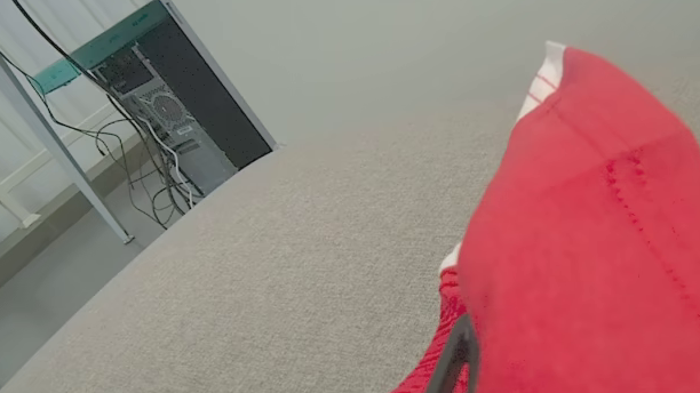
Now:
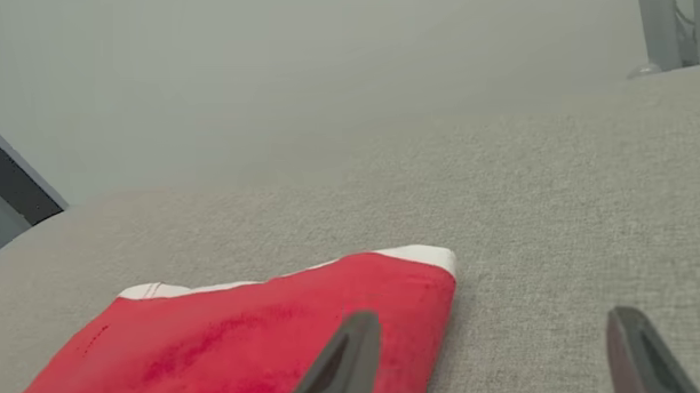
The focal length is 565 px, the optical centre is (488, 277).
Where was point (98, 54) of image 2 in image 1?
out of view
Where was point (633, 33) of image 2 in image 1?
out of view
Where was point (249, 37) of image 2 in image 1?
out of view
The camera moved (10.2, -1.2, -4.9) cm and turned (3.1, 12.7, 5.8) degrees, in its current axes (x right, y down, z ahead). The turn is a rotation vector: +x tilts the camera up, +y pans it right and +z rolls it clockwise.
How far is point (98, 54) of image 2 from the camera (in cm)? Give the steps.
Same point in image 1: out of view, so can't triangulate
Depth by eye ≈ 72.8 cm
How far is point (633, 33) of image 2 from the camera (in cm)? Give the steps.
Same point in image 1: out of view, so can't triangulate
Depth by eye ≈ 58.4 cm
